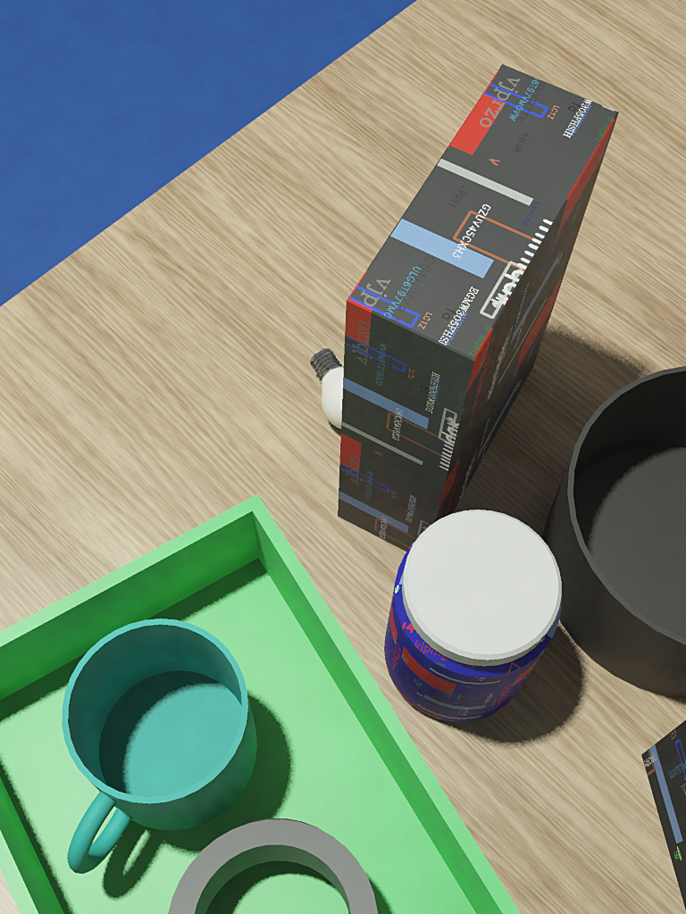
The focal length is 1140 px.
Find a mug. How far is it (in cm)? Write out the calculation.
Pixel: (156, 732)
Endpoints: (68, 748), (255, 740)
Size in the image = sqrt((255 - 68)**2 + (748 - 740)**2) = 187 px
Physical size ~ 9.9 cm
Distance from the camera = focal length * physical size / size in the image = 1140 * 9.9 / 187 = 60.4 cm
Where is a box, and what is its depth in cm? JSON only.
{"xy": [462, 303], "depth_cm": 48.7}
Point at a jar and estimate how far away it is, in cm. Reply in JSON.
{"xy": [471, 614], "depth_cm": 54.6}
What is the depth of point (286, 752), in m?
0.635
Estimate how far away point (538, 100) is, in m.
0.538
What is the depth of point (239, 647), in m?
0.661
